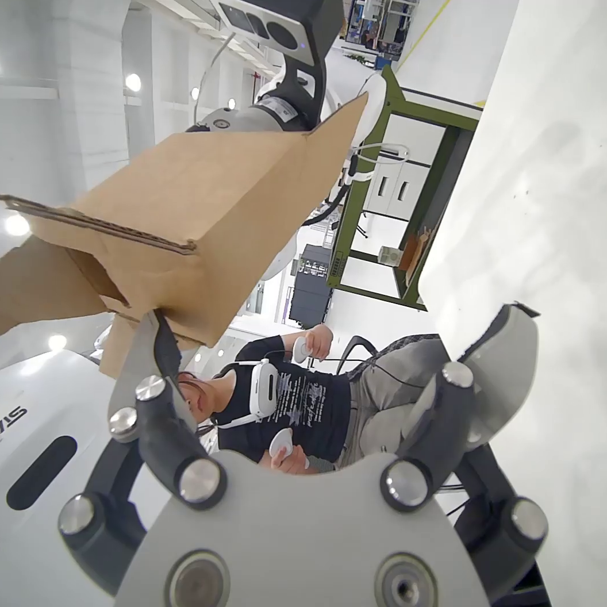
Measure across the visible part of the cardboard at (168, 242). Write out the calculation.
Real size ≈ 10.2 cm
Opposite edges: (149, 149), (188, 338)
Size in pixels = √((188 - 149)² + (338 - 149)²) = 193 px
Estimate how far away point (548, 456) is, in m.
0.221
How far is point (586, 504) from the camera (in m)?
0.176
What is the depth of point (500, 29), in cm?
148.1
